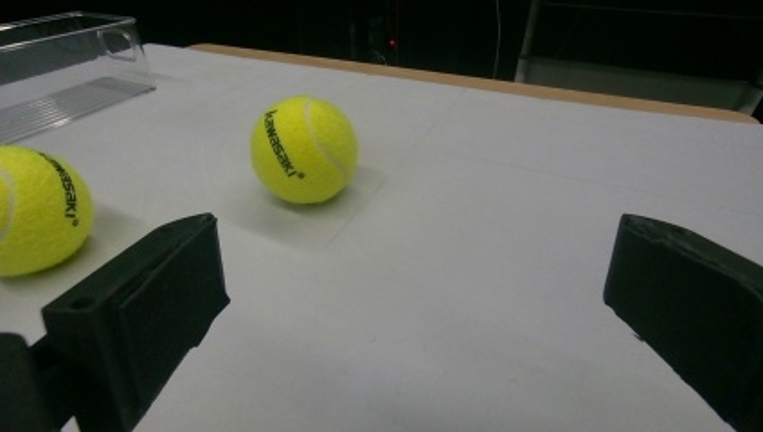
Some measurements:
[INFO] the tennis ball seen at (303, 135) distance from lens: 21.2 cm.
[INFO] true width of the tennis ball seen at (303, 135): 6.1 cm.
